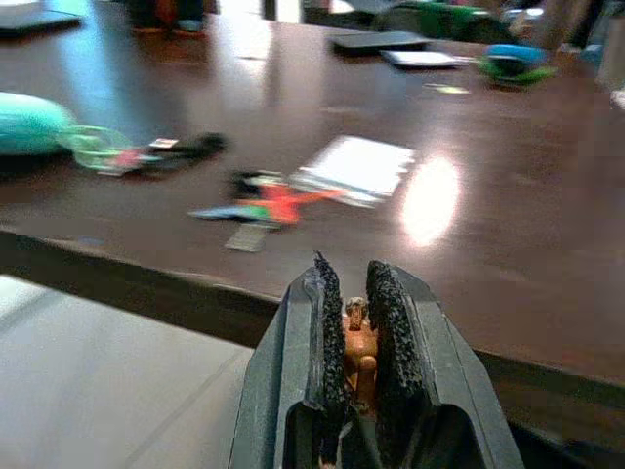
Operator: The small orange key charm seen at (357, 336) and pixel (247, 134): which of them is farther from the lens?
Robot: That's pixel (247, 134).
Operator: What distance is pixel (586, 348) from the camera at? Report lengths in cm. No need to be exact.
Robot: Depth: 18 centimetres.
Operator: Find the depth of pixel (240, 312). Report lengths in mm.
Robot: About 201 millimetres.
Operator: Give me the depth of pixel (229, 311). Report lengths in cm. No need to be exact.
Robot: It's roughly 20 centimetres from the lens.
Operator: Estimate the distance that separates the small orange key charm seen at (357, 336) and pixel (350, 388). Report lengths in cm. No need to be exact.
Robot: Roughly 1 centimetre in a straight line.
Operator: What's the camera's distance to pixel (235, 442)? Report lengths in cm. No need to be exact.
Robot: I'd estimate 6 centimetres.
